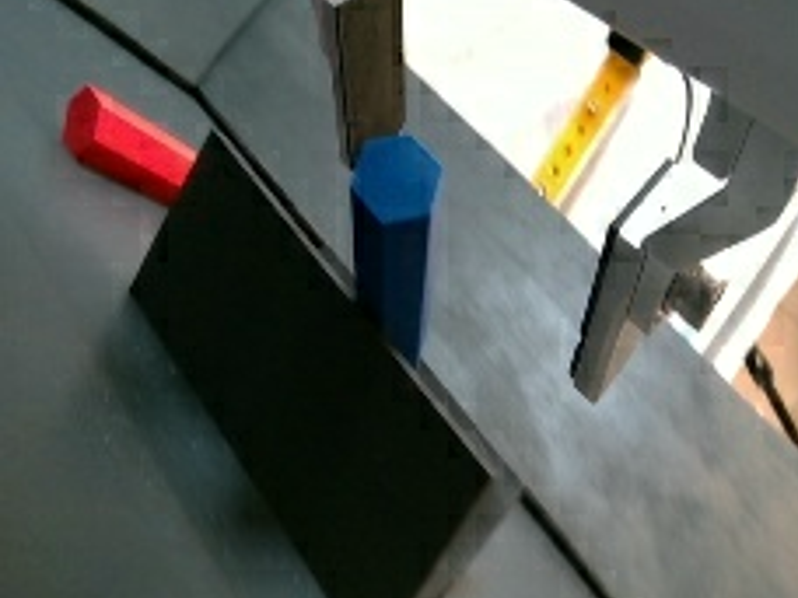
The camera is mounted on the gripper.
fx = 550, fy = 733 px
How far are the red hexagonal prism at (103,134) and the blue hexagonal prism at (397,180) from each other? 155 millimeters
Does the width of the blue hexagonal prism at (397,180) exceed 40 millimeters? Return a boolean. False
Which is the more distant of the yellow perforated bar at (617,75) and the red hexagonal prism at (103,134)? The yellow perforated bar
